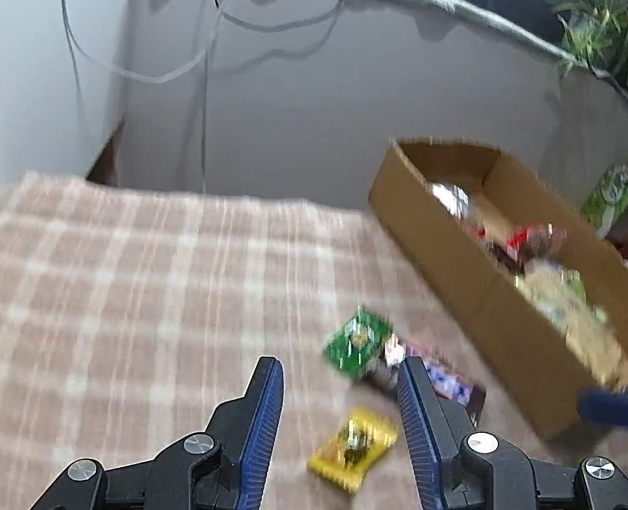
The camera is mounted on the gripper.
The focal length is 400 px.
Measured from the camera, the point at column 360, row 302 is 26.5 cm away.
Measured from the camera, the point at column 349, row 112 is 68.7 cm away.
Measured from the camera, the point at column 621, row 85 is 65.0 cm away.
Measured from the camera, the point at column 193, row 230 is 27.3 cm away.
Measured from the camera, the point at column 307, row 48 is 60.0 cm away.
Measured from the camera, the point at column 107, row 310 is 21.0 cm away.
